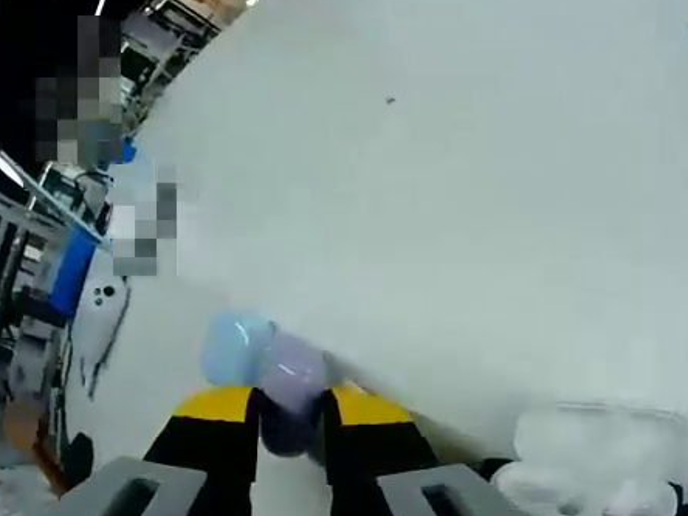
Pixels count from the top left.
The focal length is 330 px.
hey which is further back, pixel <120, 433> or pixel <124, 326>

pixel <124, 326>

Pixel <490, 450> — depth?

about 9.2 cm

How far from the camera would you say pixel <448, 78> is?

about 16.1 cm

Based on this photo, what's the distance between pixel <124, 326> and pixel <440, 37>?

about 44.8 cm

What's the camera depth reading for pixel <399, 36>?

about 20.4 cm

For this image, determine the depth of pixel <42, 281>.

about 127.7 cm

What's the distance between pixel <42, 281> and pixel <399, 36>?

about 207.6 cm

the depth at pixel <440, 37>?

about 17.6 cm

